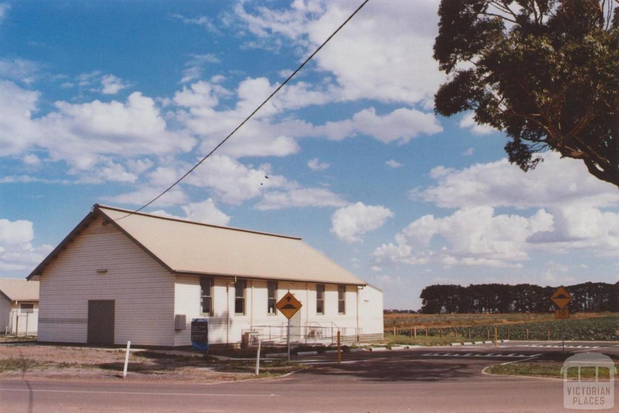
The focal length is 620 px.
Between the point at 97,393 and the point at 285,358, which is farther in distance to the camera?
the point at 285,358

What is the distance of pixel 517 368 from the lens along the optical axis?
21.7m

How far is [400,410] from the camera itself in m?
13.0

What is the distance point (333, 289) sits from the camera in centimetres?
4091

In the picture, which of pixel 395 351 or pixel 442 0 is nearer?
pixel 442 0

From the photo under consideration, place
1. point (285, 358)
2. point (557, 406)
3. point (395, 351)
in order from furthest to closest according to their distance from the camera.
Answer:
1. point (395, 351)
2. point (285, 358)
3. point (557, 406)

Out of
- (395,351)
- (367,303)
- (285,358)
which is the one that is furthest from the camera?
(367,303)

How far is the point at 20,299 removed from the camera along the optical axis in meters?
50.5

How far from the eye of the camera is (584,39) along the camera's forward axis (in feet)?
71.2

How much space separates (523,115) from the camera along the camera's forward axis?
23.9 meters

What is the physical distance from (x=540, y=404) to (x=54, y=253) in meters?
28.5

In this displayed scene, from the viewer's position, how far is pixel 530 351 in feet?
111

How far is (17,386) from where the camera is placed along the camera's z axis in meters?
17.0

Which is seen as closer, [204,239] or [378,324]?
[204,239]

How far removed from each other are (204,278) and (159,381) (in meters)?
12.9

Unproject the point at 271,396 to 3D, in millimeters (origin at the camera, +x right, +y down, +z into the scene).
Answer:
(-948, 4690, 15344)

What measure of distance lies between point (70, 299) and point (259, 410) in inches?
969

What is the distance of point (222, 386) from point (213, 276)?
1434cm

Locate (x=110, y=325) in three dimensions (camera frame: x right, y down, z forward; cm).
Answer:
(-1029, 612, 3209)

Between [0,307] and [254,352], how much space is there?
3019cm

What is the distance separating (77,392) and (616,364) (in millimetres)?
18809

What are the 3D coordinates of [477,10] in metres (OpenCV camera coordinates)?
(6.98, -8.13, 25.77)

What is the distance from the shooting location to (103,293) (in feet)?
107
